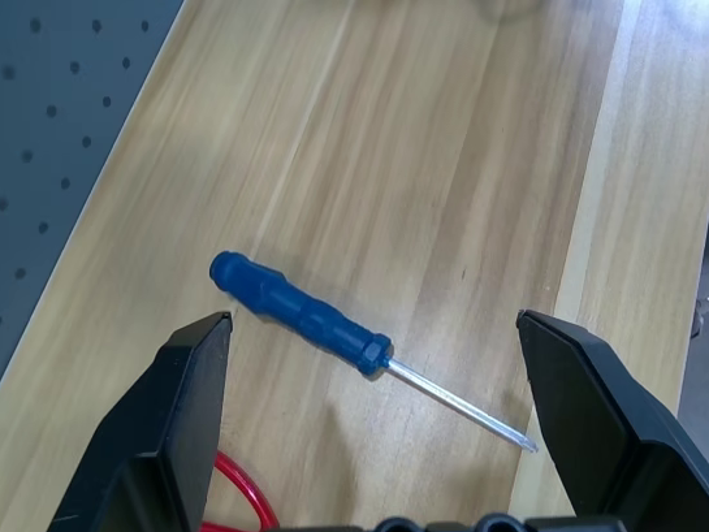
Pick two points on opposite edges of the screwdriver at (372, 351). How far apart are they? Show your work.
Actual size ≈ 15.4 cm
Edges: (213, 263), (533, 441)
Size in pixels = √((533 − 213)² + (441 − 263)²) = 366 px
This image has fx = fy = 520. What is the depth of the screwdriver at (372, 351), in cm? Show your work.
Depth = focal length × actual size ÷ size in pixels = 520 × 15.4 ÷ 366 = 21.9 cm
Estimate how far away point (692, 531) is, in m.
0.075
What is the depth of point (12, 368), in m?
0.238
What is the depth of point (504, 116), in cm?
24.9
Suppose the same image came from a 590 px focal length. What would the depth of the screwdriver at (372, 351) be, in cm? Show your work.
Depth = focal length × actual size ÷ size in pixels = 590 × 15.4 ÷ 366 = 24.8 cm
